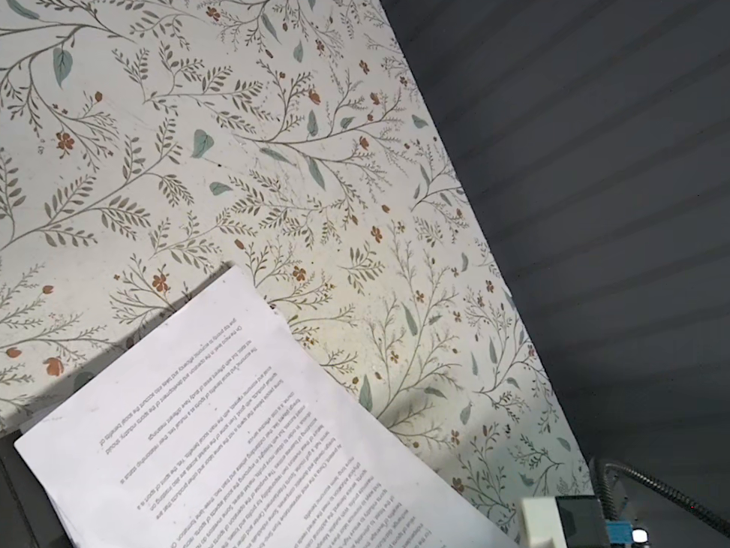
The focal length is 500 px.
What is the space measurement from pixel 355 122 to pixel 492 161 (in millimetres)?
247

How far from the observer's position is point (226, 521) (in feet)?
1.029

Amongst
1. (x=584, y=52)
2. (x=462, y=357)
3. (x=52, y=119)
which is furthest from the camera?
(x=584, y=52)

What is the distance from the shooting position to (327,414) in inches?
16.10

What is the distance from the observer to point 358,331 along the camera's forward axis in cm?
48.4

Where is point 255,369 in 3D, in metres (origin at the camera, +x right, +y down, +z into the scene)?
(-0.084, 0.069, 0.374)

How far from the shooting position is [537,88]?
723mm

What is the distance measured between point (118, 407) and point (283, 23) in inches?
16.96

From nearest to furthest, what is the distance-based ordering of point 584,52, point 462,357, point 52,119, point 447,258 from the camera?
point 52,119
point 462,357
point 447,258
point 584,52

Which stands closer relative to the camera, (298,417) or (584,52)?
(298,417)

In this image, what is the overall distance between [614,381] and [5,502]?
2.349 feet

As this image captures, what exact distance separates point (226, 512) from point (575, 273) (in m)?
0.568

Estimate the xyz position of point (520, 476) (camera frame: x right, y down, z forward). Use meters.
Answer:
(0.164, 0.211, 0.594)

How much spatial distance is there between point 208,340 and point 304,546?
156 millimetres

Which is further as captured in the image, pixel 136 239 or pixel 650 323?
pixel 650 323

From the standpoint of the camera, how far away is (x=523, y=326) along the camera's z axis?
712 mm

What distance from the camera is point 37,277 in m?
0.282

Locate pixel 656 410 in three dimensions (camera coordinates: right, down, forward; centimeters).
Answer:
(34.7, 16.4, 71.8)

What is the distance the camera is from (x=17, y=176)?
294mm

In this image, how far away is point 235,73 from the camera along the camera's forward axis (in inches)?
18.95

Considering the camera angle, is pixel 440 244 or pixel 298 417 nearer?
pixel 298 417

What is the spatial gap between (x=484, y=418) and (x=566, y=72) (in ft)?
1.304

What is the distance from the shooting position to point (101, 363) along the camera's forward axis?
29.3 centimetres
